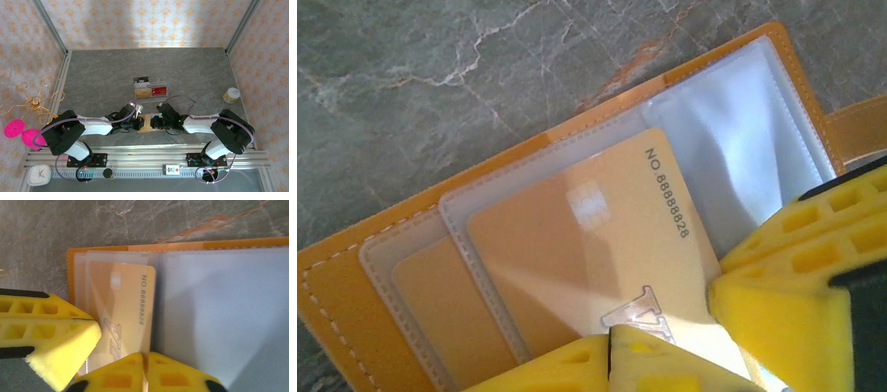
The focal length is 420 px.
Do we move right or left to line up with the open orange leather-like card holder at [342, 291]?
Left
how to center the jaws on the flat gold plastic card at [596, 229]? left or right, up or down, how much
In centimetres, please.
0.5 cm left, 2.2 cm up
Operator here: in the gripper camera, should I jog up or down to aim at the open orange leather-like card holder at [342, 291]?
Up
